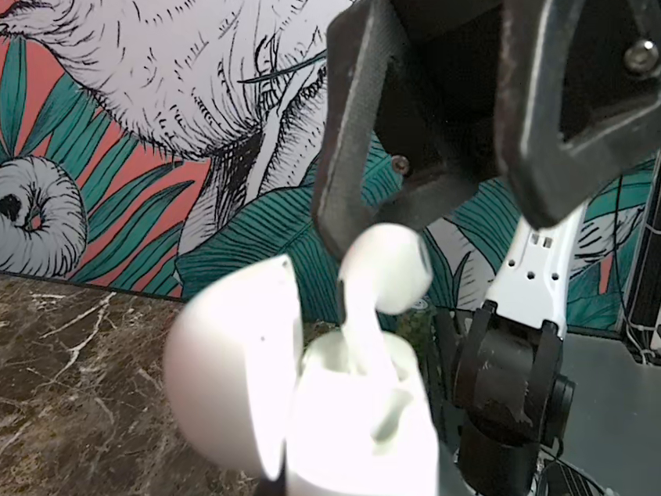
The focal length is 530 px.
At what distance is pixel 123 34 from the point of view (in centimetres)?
70.7

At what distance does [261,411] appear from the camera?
7.7 centimetres

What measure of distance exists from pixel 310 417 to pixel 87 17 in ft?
2.560

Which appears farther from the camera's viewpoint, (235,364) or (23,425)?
(23,425)

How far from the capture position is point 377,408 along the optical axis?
81 millimetres

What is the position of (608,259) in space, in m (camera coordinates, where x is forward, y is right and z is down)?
(0.724, 0.390, 0.012)

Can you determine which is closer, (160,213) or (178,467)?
(178,467)

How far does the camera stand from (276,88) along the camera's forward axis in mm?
696

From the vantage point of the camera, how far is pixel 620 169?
108 mm

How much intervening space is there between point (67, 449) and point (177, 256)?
13.47 inches

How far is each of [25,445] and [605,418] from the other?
562mm

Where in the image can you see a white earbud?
[382, 270]

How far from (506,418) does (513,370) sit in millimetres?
34

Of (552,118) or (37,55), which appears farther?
(37,55)

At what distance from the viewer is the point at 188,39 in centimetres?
69.4

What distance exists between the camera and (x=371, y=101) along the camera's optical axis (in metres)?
0.130

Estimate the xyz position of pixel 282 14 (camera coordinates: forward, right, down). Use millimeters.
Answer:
(663, -62, -288)

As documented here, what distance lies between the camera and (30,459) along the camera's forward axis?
0.472 metres
